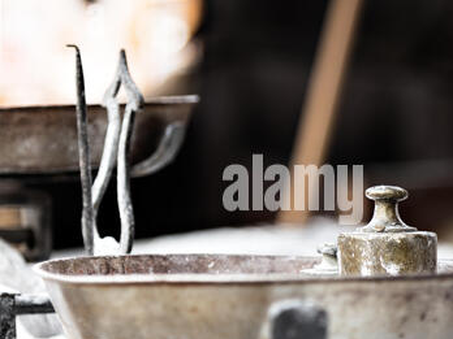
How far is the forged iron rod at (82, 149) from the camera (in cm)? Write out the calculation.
Opposite edges: (73, 43), (90, 255)
Physical span ≈ 12.2 cm
Span in pixels = √((90 - 73)² + (255 - 43)²) = 213 px
Focal length ≈ 1850 px
Distance from the camera = focal length × physical span / span in pixels = 1850 × 12.2 / 213 = 106.0 cm
